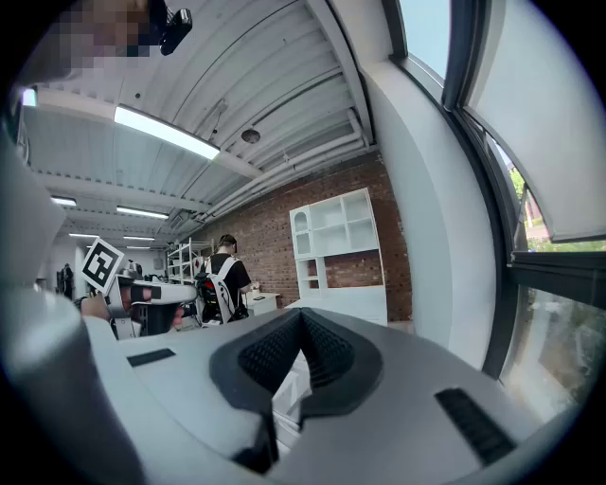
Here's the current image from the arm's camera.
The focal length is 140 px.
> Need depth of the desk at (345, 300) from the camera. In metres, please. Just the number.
1.40
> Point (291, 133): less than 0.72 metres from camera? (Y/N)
N
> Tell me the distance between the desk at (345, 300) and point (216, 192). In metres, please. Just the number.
3.15
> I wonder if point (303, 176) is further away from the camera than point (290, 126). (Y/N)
Y
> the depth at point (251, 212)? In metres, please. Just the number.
2.66
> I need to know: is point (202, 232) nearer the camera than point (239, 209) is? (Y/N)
N
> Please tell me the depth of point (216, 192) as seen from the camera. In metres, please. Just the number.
2.73
